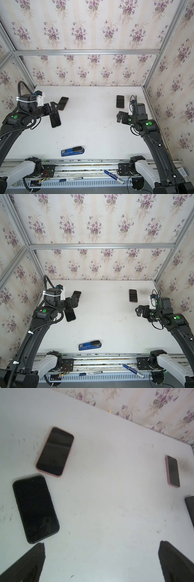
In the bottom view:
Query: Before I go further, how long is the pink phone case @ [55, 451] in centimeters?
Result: approx. 14.4 cm
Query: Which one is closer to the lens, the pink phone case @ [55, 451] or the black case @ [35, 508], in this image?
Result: the black case
